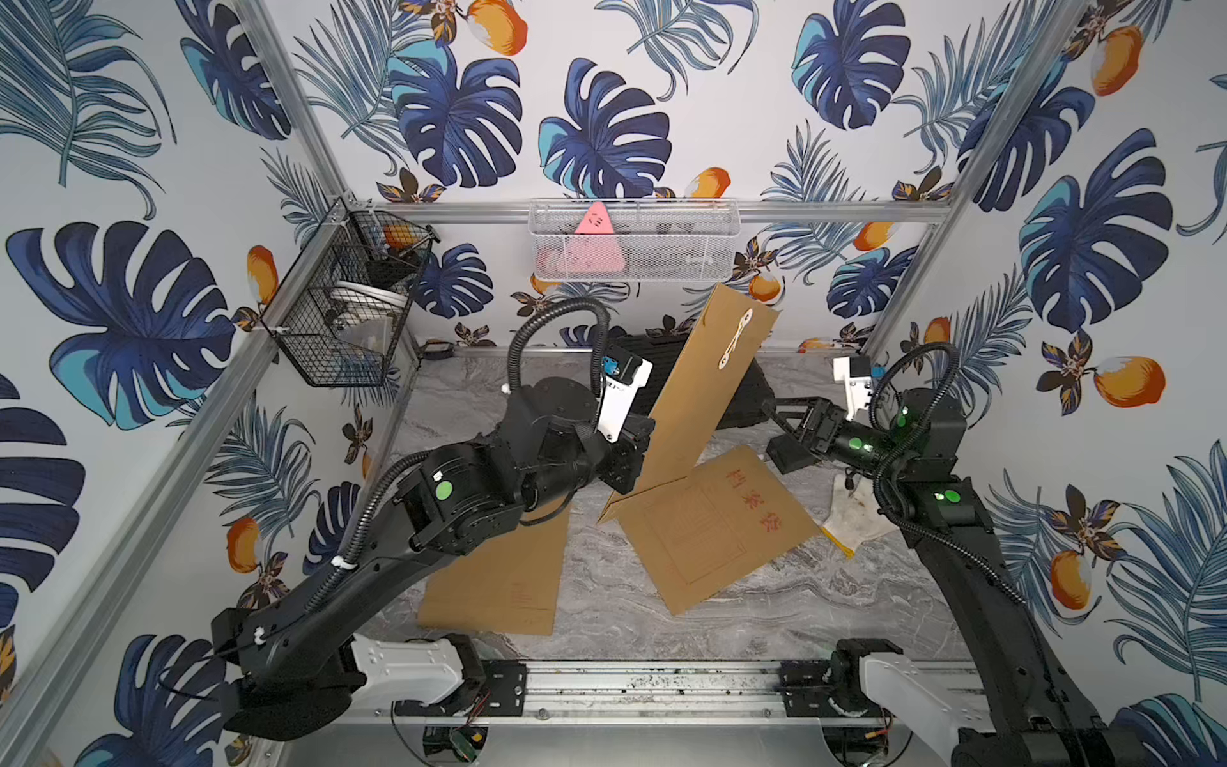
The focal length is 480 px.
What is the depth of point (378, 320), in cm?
83.0
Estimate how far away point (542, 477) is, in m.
0.426
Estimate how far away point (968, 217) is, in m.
0.941
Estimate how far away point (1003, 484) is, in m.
0.828
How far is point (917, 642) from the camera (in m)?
0.810
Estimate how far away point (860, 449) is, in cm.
60.7
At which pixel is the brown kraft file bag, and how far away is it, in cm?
(513, 588), 86.1 cm
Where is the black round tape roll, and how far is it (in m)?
(433, 349), 1.220 m
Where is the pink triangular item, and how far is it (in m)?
(595, 233), 0.915 m
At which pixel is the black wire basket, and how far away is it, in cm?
(372, 264), 99.2 cm
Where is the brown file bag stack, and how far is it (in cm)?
(694, 534), 93.6 cm
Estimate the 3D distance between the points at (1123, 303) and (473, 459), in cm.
83.8
